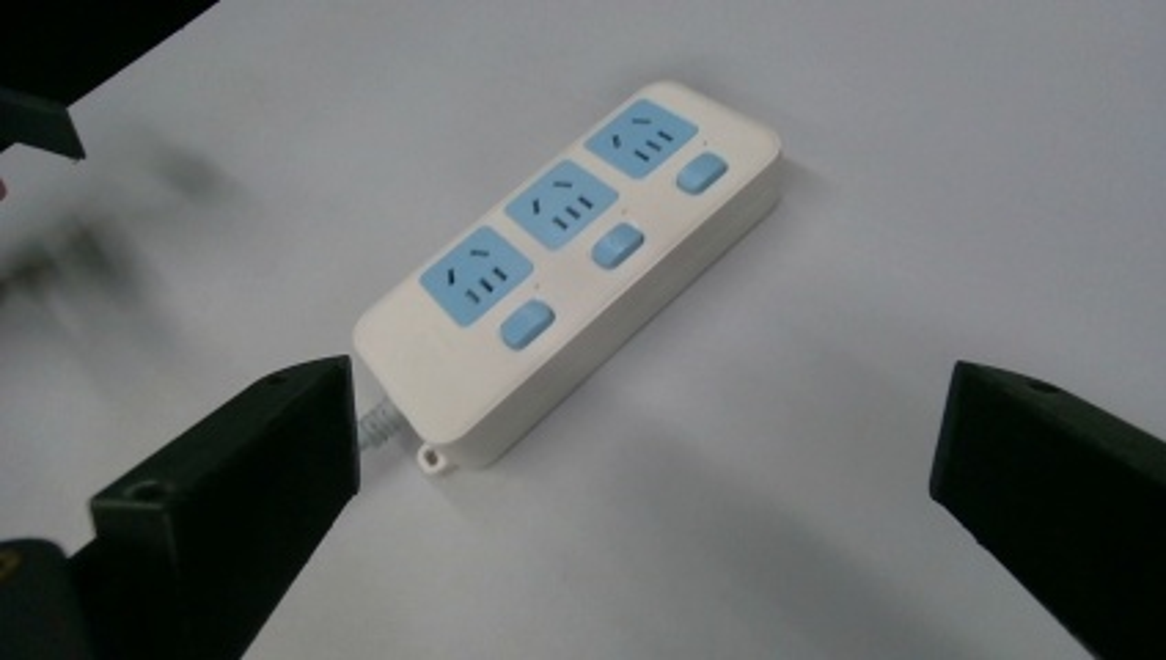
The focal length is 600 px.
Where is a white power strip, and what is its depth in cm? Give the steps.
Position in the image: (521, 309)
Edge pixels: (402, 410), (744, 116)
Span in the image = sqrt((744 - 402)^2 + (410 - 116)^2) = 451 px
Real span: about 16.5 cm
Depth = focal length * real span / span in the image = 600 * 16.5 / 451 = 22.0 cm
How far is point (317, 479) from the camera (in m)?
0.08
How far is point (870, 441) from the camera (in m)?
0.18
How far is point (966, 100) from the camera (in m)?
0.24
